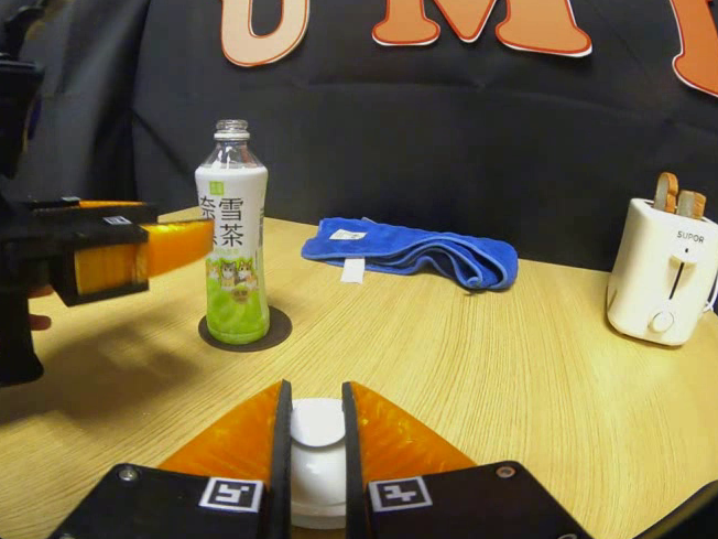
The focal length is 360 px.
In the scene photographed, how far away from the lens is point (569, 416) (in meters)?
0.218

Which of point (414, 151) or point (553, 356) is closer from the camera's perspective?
point (553, 356)

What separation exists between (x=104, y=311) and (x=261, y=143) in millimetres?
472

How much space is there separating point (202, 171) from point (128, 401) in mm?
215

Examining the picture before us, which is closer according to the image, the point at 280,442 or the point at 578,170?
the point at 280,442

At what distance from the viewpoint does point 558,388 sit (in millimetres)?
253

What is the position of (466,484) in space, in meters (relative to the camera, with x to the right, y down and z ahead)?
(0.030, 0.064, 0.073)

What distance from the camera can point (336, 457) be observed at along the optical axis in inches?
4.07

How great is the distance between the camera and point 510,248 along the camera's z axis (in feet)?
1.721

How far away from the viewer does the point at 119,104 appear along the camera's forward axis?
690 mm

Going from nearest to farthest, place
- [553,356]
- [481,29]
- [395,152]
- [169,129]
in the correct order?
[553,356] < [481,29] < [395,152] < [169,129]

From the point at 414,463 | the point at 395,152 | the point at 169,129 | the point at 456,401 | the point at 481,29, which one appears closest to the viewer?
the point at 414,463

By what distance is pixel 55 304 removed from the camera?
1.053ft

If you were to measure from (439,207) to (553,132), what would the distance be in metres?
0.231

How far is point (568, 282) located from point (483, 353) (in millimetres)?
254

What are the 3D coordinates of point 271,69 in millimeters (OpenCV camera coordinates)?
(-158, -429, 556)

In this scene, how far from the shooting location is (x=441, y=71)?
446 mm

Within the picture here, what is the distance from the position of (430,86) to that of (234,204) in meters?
0.397

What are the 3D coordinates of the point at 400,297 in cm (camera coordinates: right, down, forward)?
(5.1, 3.9, 43.1)

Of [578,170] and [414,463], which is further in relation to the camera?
[578,170]

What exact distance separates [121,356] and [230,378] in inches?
4.41

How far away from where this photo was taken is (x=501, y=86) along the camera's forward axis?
0.420 metres

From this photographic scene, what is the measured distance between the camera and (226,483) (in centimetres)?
7.1
